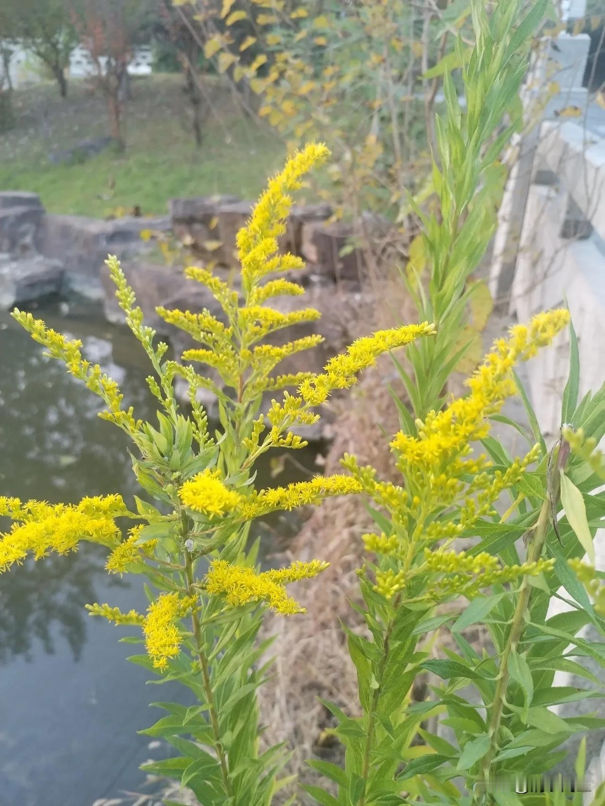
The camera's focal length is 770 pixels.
The real width of the green stem at (515,636) is roughly 9 mm.
In camera coordinates, the yellow autumn leaf at (577,514) has a depth of 451 mm.
In the depth comparison of the yellow flower cluster at (480,400) and the green leaf at (571,381), the closer one is the yellow flower cluster.
